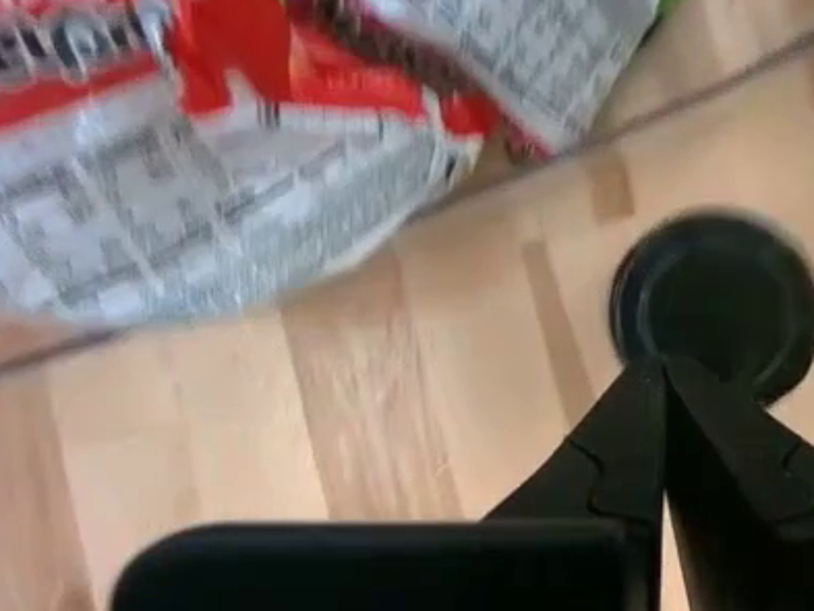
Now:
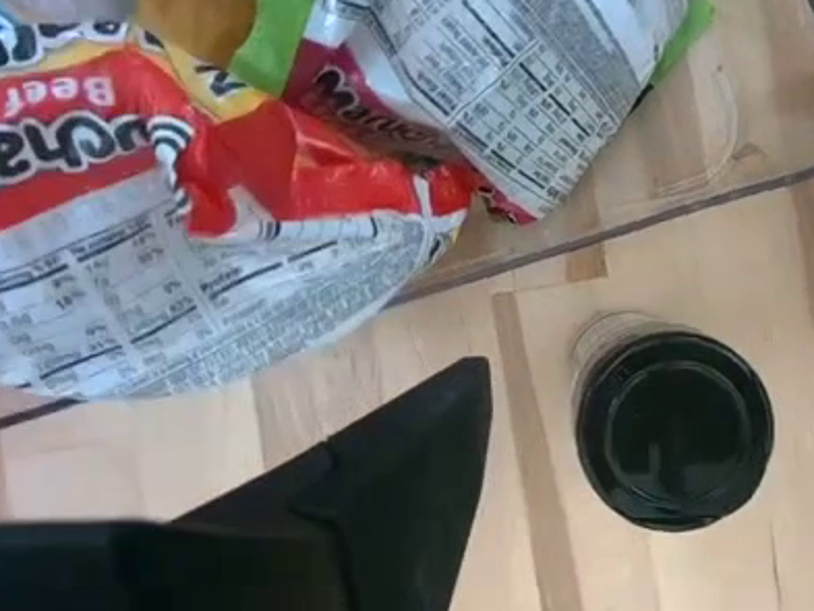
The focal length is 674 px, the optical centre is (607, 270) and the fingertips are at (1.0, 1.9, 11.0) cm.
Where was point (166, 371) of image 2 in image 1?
[187, 292]
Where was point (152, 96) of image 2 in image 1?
out of view
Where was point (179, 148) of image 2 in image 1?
[166, 26]
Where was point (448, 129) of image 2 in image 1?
[454, 44]
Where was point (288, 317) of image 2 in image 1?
[305, 234]
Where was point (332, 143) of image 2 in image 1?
[333, 53]
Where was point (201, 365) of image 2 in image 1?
[221, 285]
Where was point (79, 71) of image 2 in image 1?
out of view
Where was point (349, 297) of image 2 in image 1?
[364, 209]
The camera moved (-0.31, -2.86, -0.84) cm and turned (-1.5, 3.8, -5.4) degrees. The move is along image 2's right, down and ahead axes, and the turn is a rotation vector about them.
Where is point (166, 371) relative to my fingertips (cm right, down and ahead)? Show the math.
Match in image 1: (187, 292)
Lens distortion: small
Without the rotation = (187, 292) rotated by (1.5, -3.8, 5.4) degrees = (123, 231)
Disparity in y = 231 - 371 = -140 px
Pixels from centre = 231 - 270 = -39 px
Depth = (focal length * move down - pixels from centre * move ahead) / disparity = (674 * (-2.86) - (-39) * (-0.84)) / (-140) = (-1927.64 - 32.76) / (-140) = -1960.4 / (-140) = 14.0 cm
Right of the camera = (x - centre x) * depth / focal length = (166 - 607) * 14.0 / 674 = -9.2 cm
Down from the camera = (y - centre y) * depth / focal length = (371 - 270) * 14.0 / 674 = 2.1 cm
From the fingertips = (right, down, depth) - fingertips = (-9.2, 2.1, 14.0) - (1.0, 1.9, 11.0) = (-10.2, 0.2, 3.0) cm
Would the fingertips close on that exact spot? no
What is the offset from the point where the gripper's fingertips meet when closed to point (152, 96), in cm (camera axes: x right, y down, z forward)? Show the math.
Match in image 1: out of view, so can't triangulate
Estimated depth ~ 10.9 cm
Right of the camera ~ -7.5 cm
Down from the camera ~ -2.9 cm
From the fingertips = (right, down, depth) - fingertips = (-7.5, -2.9, 10.9) - (1.0, 1.9, 11.0) = (-8.5, -4.8, -0.1) cm
Would the fingertips close on that exact spot? no
